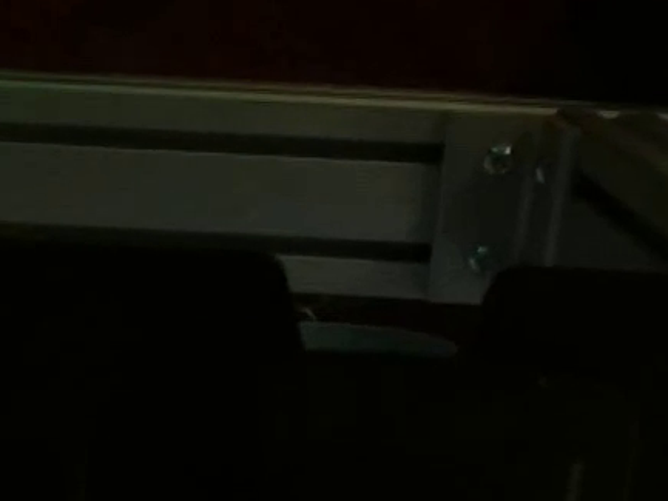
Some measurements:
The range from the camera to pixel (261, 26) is 476 millimeters.
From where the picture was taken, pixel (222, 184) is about 450 millimeters away.
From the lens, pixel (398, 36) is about 483 millimeters away.
